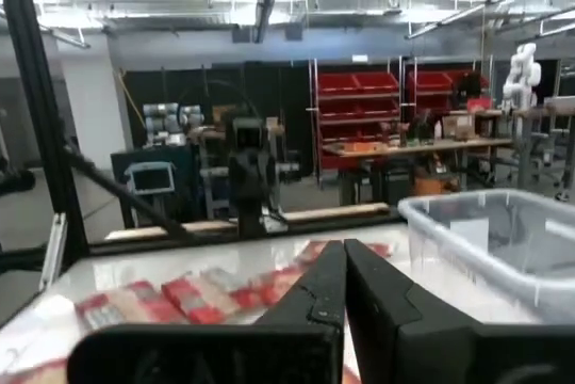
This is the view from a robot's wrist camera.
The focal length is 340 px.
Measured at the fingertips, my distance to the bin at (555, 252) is 42.1 centimeters.
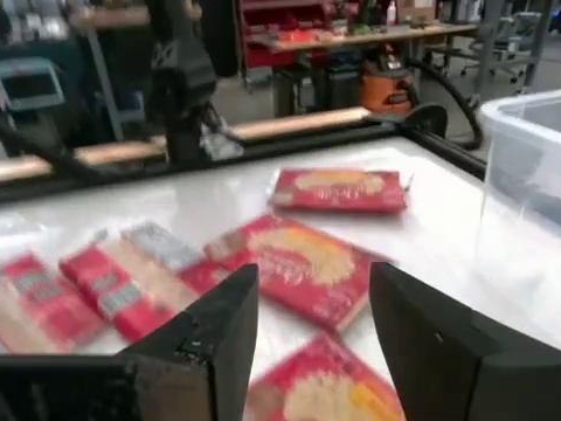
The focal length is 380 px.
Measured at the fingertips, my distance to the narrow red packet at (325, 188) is 35.4 centimeters.
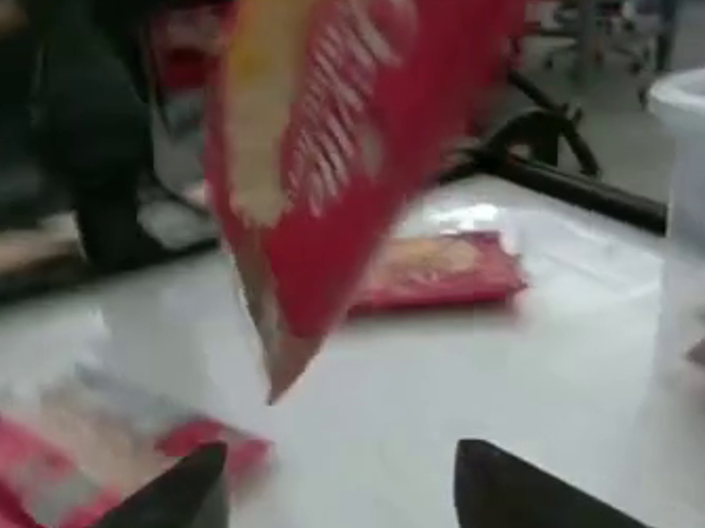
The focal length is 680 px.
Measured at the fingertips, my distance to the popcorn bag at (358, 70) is 8.5 centimeters.
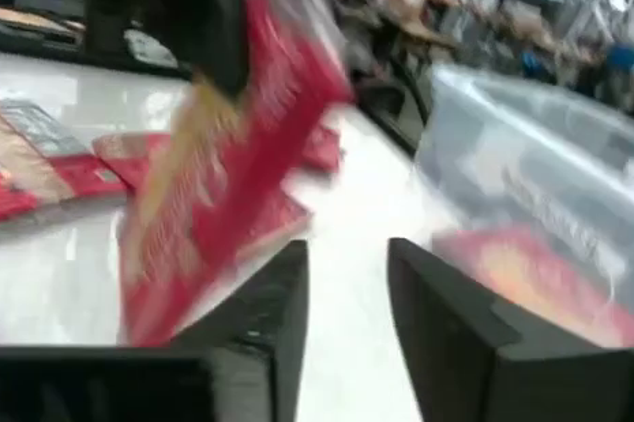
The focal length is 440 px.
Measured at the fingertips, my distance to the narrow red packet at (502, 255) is 20.2 centimeters.
